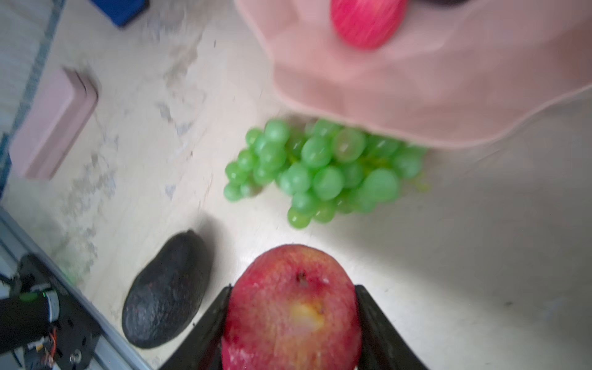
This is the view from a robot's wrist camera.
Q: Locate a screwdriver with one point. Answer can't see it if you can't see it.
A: can't see it
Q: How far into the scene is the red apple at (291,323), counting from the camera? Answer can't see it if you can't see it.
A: about 2.8 inches
